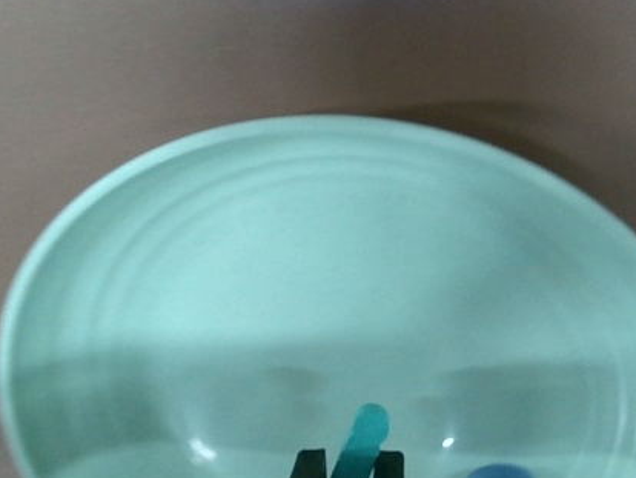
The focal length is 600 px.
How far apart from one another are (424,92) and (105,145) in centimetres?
8.5

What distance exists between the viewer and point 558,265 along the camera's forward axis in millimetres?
143

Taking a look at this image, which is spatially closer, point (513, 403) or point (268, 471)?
point (513, 403)

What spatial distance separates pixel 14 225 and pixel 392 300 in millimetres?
110

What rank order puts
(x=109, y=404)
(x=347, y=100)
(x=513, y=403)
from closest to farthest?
(x=347, y=100) < (x=513, y=403) < (x=109, y=404)

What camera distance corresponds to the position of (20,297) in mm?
156

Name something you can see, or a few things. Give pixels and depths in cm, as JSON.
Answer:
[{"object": "green plate", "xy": [168, 348], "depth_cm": 18.3}]

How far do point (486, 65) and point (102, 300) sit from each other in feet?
0.395

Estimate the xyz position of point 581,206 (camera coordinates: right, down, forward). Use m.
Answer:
(0.055, -0.007, 0.118)

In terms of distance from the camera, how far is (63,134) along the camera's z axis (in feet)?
0.541

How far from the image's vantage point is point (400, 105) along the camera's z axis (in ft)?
0.473

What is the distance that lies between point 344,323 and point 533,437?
0.221 ft

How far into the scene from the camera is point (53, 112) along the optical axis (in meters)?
0.163

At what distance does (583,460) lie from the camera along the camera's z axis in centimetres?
16.8

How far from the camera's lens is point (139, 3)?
14.7cm

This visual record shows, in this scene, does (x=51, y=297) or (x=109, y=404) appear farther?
(x=109, y=404)

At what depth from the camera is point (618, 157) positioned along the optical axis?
13.8cm

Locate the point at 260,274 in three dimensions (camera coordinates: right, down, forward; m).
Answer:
(-0.015, 0.010, 0.167)
